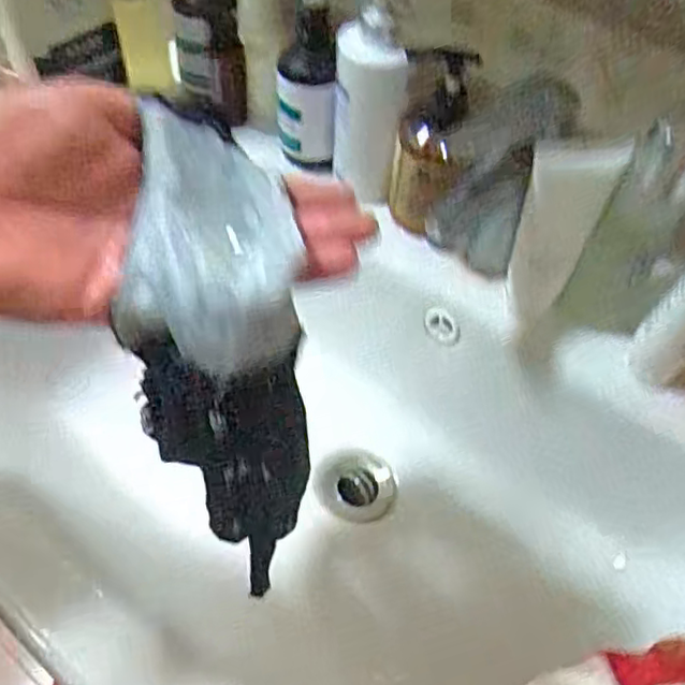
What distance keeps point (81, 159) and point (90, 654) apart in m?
0.253

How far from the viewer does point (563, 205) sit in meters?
0.459

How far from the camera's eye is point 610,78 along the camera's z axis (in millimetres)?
485

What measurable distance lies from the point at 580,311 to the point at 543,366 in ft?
0.174

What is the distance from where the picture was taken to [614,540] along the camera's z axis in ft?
1.712

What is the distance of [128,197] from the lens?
10.65 inches

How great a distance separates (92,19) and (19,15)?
5.4cm

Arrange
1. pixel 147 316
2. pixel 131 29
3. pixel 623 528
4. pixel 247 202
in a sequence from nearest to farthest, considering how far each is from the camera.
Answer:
pixel 147 316 < pixel 247 202 < pixel 623 528 < pixel 131 29

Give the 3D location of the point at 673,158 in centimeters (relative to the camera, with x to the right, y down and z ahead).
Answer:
(19.6, -10.9, 41.5)

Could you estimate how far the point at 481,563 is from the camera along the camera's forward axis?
555 millimetres

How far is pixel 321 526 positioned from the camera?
0.572 m

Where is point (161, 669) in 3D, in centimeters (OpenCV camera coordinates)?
(-9.6, 17.3, 37.6)

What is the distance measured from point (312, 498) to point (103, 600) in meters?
0.230

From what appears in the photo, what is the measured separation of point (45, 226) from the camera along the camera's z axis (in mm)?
254

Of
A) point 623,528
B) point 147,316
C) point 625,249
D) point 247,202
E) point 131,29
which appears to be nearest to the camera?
point 147,316

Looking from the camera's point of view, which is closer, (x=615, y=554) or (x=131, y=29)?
(x=615, y=554)

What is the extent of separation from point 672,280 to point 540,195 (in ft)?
0.346

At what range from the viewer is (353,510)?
58.5 centimetres

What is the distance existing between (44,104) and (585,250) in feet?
1.164

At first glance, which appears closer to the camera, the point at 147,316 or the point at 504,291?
the point at 147,316

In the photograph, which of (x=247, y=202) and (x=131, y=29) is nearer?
(x=247, y=202)

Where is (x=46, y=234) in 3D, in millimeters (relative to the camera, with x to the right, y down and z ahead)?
(-107, -39, 253)

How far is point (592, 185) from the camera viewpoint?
0.445m
